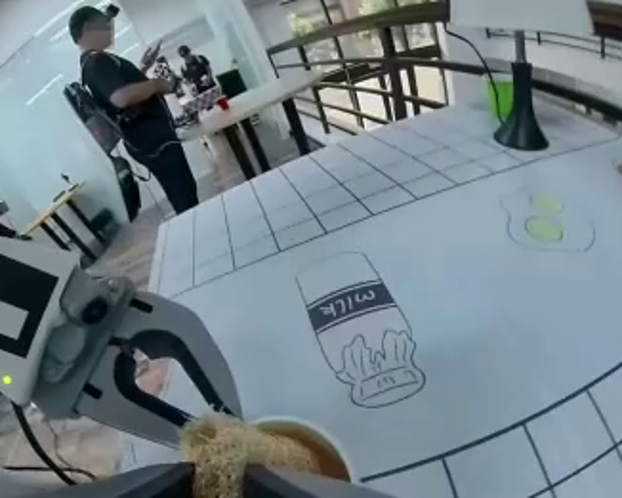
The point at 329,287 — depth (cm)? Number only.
33.8

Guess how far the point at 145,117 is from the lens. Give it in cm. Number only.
136.9

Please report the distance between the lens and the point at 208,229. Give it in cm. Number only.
52.6

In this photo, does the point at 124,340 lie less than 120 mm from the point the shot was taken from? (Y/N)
N

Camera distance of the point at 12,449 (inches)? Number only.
32.4

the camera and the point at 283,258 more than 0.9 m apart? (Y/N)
N

